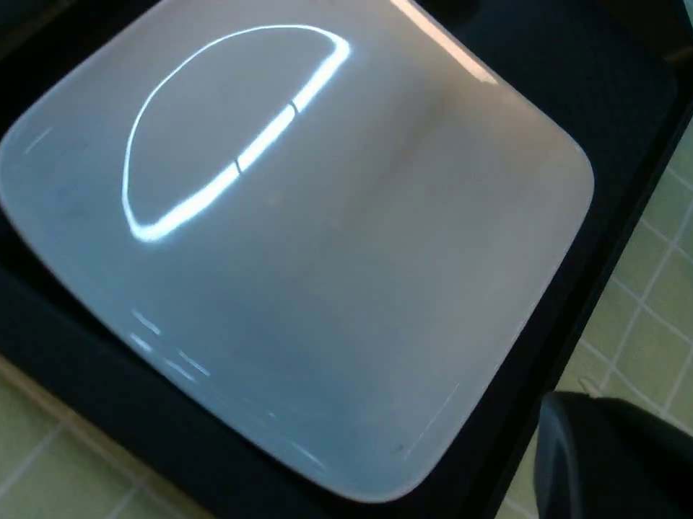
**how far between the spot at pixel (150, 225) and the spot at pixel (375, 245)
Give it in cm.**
10.9 centimeters

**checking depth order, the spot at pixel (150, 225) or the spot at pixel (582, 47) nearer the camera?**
the spot at pixel (150, 225)

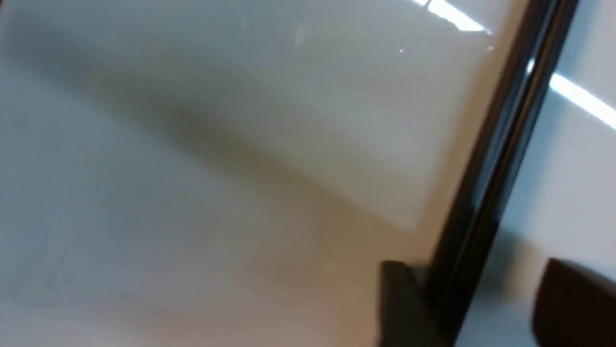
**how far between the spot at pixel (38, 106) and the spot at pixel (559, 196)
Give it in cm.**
14.3 centimeters

